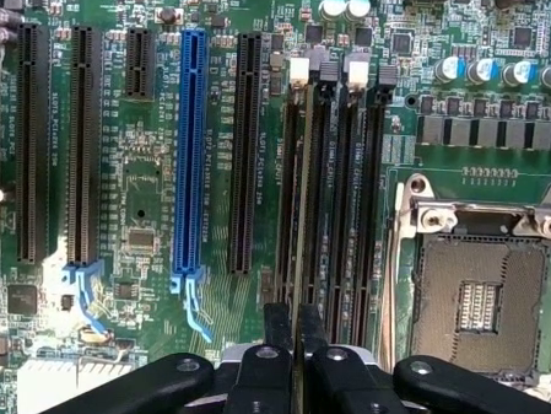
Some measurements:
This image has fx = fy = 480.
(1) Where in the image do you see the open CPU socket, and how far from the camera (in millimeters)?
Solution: (480, 300), 197 mm
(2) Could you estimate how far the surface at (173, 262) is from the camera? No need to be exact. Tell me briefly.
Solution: It's about 183 mm away.
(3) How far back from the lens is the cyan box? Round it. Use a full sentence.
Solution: I don't see the cyan box anywhere in the frame.
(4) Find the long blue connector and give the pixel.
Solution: (189, 152)
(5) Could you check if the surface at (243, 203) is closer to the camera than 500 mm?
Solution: yes
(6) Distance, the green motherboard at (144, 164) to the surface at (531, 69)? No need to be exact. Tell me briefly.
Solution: They're about 151 mm apart.
